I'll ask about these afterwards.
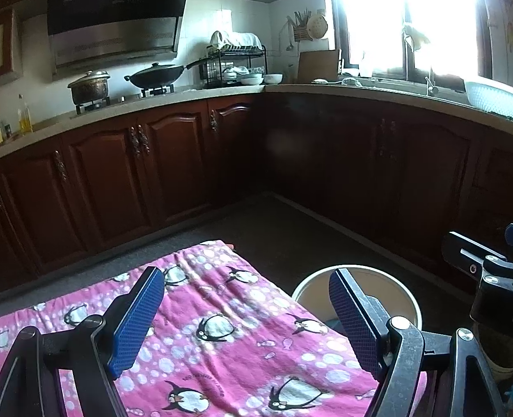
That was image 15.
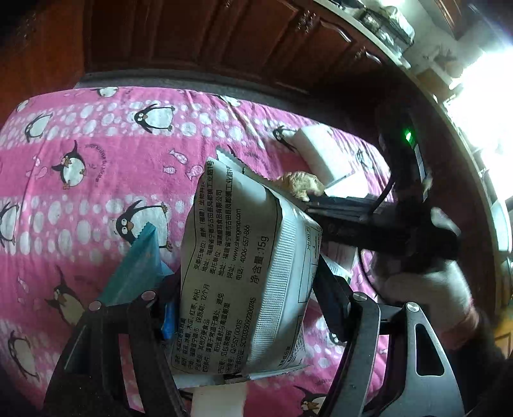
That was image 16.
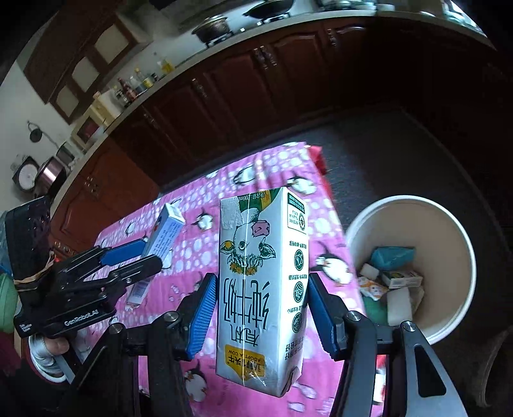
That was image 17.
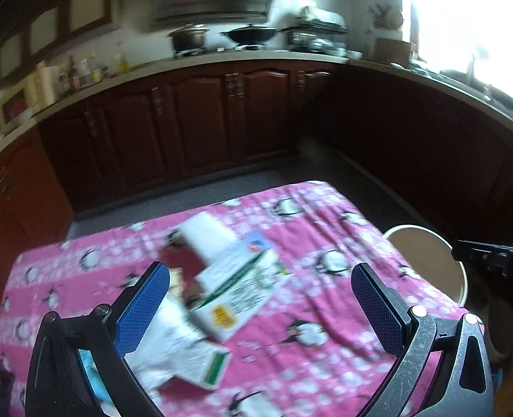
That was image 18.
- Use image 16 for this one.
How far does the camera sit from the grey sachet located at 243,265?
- Roughly 7.7 cm.
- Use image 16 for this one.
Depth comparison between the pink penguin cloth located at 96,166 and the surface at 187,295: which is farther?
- The pink penguin cloth located at 96,166 lies farther out.
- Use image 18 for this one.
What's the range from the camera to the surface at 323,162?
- It's roughly 155.2 cm from the lens.
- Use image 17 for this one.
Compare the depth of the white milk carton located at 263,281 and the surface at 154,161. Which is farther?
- The surface at 154,161 is farther.
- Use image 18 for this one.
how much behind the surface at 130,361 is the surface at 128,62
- Estimated 94.9 cm.
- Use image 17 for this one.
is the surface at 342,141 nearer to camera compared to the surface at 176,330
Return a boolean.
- false
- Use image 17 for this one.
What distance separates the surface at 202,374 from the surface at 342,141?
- They're about 127.5 cm apart.
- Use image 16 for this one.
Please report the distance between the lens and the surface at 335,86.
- 113.1 cm from the camera.
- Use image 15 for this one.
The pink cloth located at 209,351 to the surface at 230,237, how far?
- Roughly 115.3 cm.
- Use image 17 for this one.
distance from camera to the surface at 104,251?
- Its depth is about 17.5 cm.
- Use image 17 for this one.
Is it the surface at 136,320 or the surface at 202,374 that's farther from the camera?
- Farther: the surface at 136,320
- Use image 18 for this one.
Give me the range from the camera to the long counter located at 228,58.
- It's roughly 93.7 cm from the lens.
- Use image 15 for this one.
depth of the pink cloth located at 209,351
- Its depth is about 28.4 cm.
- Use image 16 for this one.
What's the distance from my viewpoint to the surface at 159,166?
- It's about 18.4 cm away.
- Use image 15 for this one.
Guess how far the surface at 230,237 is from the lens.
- Roughly 143.4 cm.
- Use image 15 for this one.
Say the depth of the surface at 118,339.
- Maybe 6.3 cm.
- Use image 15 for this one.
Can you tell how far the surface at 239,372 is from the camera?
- 25.5 cm or so.
